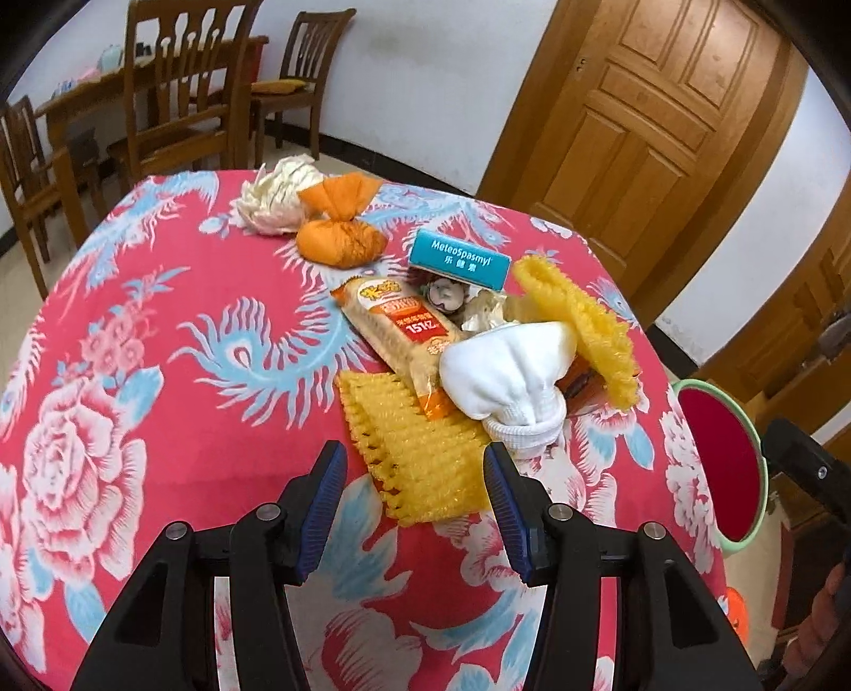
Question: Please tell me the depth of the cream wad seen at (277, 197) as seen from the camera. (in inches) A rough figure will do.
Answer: Its depth is about 8 in.

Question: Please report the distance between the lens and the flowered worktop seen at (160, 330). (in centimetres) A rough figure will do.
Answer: I'd estimate 15 cm.

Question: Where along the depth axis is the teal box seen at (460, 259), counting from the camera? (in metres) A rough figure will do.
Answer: The teal box seen at (460, 259) sits about 0.15 m away.

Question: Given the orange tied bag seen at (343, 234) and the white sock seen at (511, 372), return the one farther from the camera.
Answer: Looks like the orange tied bag.

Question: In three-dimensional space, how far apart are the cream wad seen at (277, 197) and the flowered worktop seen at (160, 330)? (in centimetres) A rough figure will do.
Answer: approx 12 cm

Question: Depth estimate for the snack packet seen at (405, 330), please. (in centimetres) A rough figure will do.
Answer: Maybe 17 cm.

